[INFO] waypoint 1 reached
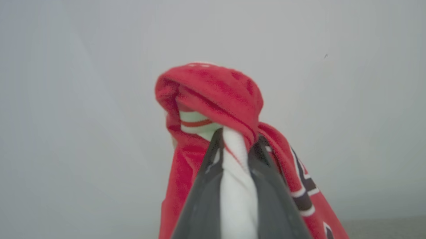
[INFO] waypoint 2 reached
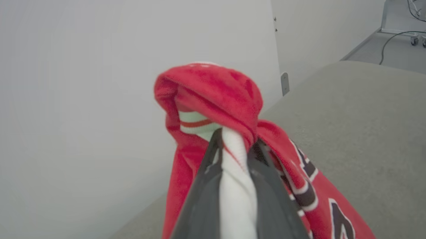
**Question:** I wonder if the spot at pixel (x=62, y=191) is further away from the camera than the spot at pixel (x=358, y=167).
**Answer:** yep

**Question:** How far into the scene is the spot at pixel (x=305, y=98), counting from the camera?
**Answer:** approx. 52.9 cm

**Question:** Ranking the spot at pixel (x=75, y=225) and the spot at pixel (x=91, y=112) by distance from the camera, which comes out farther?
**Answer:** the spot at pixel (x=75, y=225)

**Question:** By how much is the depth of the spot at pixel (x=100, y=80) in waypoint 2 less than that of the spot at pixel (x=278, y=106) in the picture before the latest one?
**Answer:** 7.0 cm

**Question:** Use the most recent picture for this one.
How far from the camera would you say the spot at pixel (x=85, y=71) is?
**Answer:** approx. 39.5 cm

